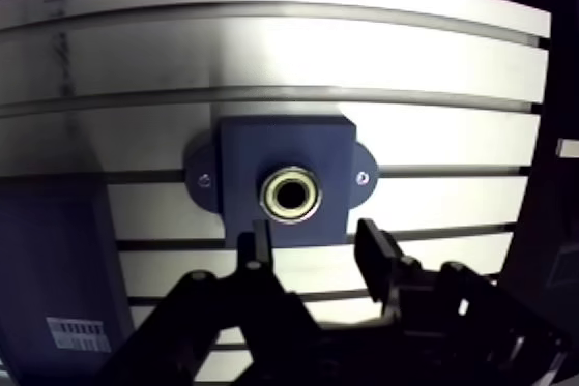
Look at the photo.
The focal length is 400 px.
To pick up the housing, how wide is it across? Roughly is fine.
8 cm
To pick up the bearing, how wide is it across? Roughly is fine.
3 cm
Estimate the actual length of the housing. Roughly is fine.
12 cm
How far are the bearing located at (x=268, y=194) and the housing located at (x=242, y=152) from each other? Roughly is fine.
3 cm
